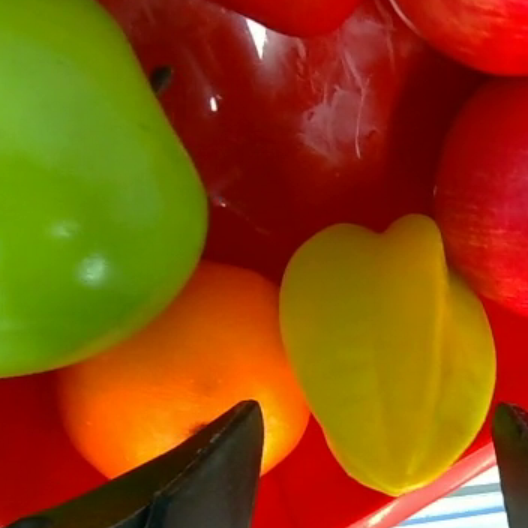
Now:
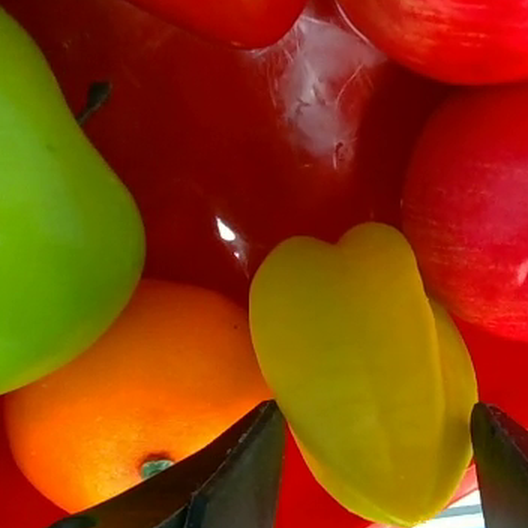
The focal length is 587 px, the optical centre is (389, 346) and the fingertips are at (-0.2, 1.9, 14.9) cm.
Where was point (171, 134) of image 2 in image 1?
[216, 118]
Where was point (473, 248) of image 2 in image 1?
[513, 230]
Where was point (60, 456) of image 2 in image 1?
[115, 425]
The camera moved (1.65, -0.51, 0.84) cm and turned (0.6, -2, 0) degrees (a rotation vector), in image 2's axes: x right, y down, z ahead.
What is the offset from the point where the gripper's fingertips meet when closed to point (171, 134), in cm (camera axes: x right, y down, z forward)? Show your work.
In image 1: (216, 118)
Lens distortion: small
Corrected for the turn = (216, 118) rotated by (-0.6, 2, 0) degrees = (239, 127)
Parallax in x = 239 - 171 = 68 px
Pixels from centre = 239 - 389 = -150 px
Depth = (focal length * move right - pixels from centre * move ahead) / parallax = (587 * 1.65 - (-150) * 0.84) / 68 = (968.55 - (-126)) / 68 = 1094.55 / 68 = 16.1 cm
Right of the camera = (x - centre x) * depth / focal length = (171 - 389) * 16.1 / 587 = -6.0 cm
Down from the camera = (y - centre y) * depth / focal length = (134 - 346) * 16.1 / 587 = -5.8 cm
Offset = (right, down, depth) - fingertips = (-6.0, -5.8, 16.1) - (-0.2, 1.9, 14.9) = (-5.8, -7.7, 1.2) cm
Is that point where the fingertips would close? no
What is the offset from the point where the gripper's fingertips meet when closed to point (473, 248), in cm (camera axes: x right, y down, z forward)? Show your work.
In image 1: (513, 230)
Lens distortion: small
Corrected for the turn = (513, 230) rotated by (-0.6, 2, 0) degrees = (534, 235)
Parallax in x = 534 - 473 = 61 px
Pixels from centre = 534 - 389 = 145 px
Depth = (focal length * move right - pixels from centre * move ahead) / parallax = (587 * 1.65 - 145 * 0.84) / 61 = (968.55 - 121.8) / 61 = 846.75 / 61 = 13.9 cm
Right of the camera = (x - centre x) * depth / focal length = (473 - 389) * 13.9 / 587 = 2.0 cm
Down from the camera = (y - centre y) * depth / focal length = (248 - 346) * 13.9 / 587 = -2.3 cm
Offset = (right, down, depth) - fingertips = (2.0, -2.3, 13.9) - (-0.2, 1.9, 14.9) = (2.2, -4.2, -1.0) cm
Is that point where the fingertips would close? no
